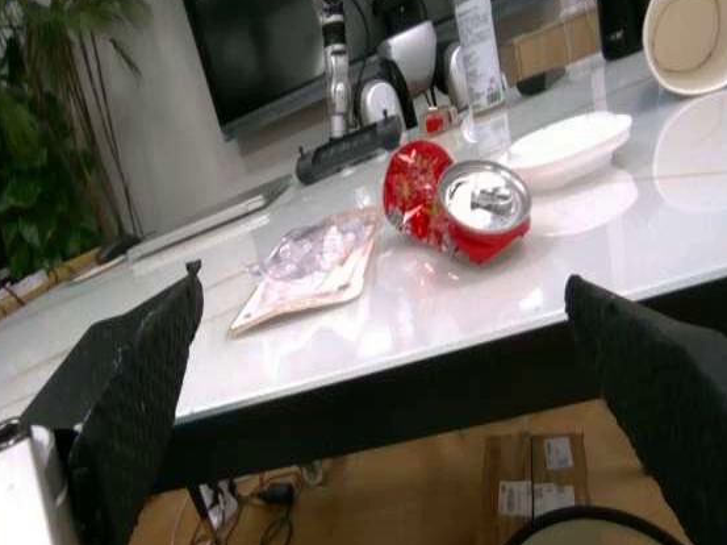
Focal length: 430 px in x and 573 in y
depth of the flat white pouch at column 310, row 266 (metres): 0.35
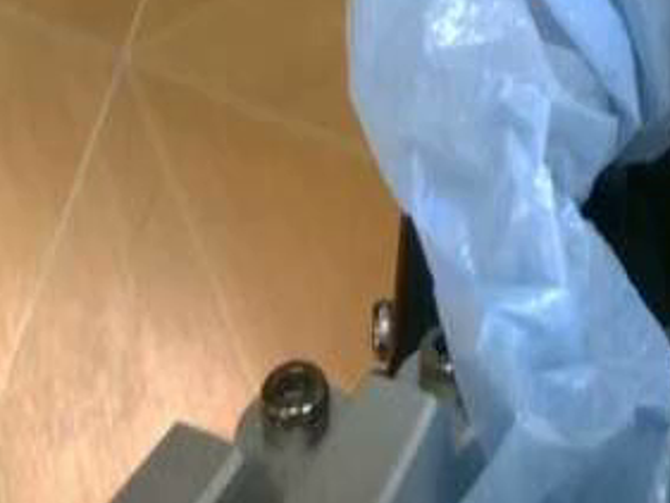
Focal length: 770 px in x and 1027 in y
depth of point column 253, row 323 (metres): 0.46
